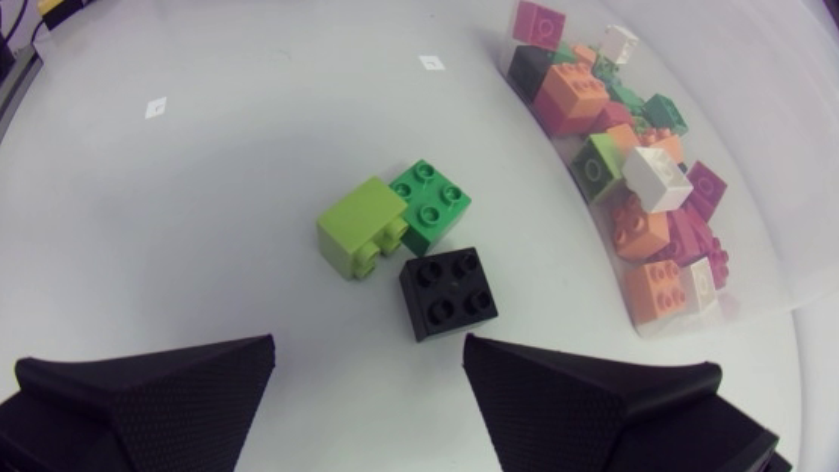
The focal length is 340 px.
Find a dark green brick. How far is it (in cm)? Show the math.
Pixel: (430, 203)
Opposite edges: (391, 182), (448, 230)
Size in pixels = √((448 - 391)² + (230 - 182)²) = 75 px
True size ≈ 3.2 cm
Depth = focal length × true size / size in pixels = 340 × 3.2 / 75 = 14.5 cm
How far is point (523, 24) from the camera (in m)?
0.171
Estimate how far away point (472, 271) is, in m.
0.134
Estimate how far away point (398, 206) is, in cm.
13.2
